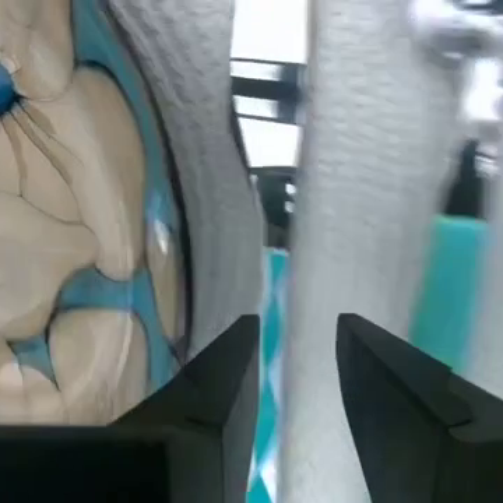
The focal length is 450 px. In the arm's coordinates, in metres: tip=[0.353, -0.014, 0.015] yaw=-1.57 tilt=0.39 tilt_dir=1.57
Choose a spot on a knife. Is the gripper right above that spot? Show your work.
Knife: at (273, 355)
Going straight down, the gripper lands at: (314, 304)
Offset right in the image ≈ -0.011 m
Offset up in the image ≈ -0.017 m
Image right, in the arm's axes = (cos(yaw), sin(yaw)) = (cos(-1.57), sin(-1.57)) = (0.001, -1.000)
Image up, in the arm's axes = (-sin(yaw), cos(yaw)) = (1.000, 0.001)
Move = offset right × image right + offset up × image up = -0.011 × (0.001, -1.000) + (-0.017) × (1.000, 0.001) = (-0.017, 0.011) m
Target = tip + move = (0.353, -0.014) + (-0.017, 0.011) = (0.336, -0.003) m
Distance to move = √((-0.017)² + 0.011²) = 0.02025 m
Lined up (within 0.02 m)? 0.02025 ≥ 0.02, so no
